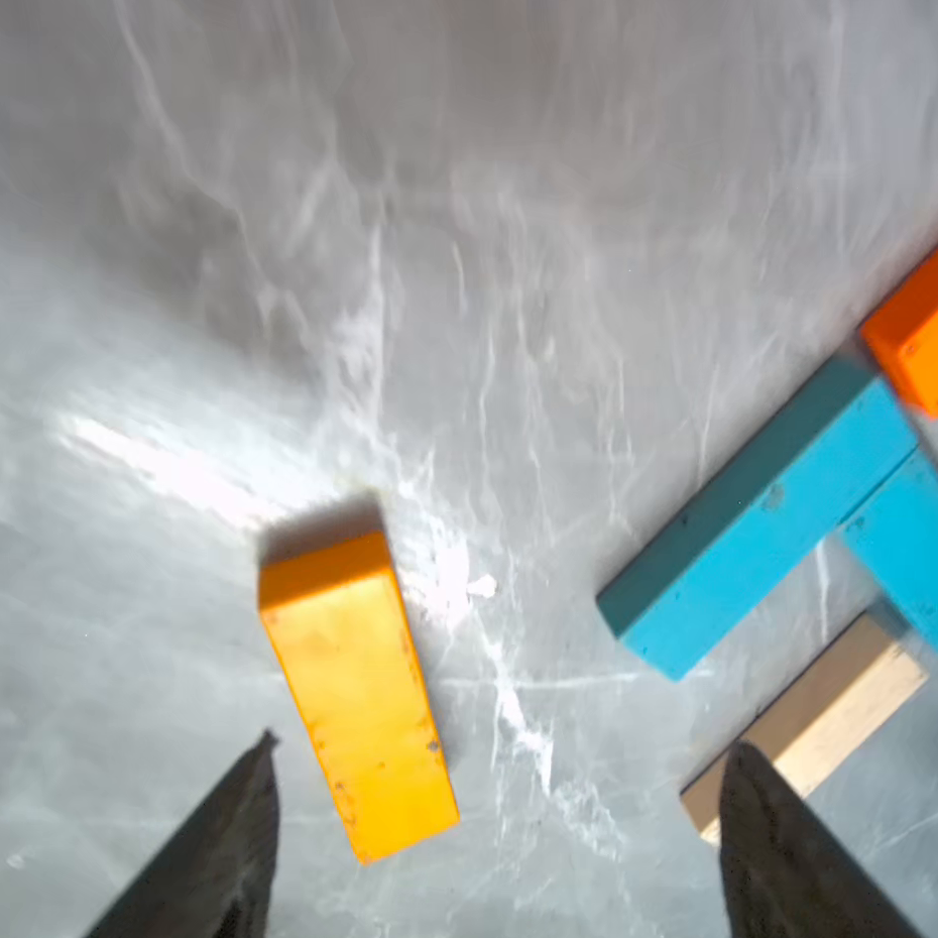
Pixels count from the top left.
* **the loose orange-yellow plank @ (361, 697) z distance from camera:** 0.156 m
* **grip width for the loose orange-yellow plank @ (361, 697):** 0.027 m
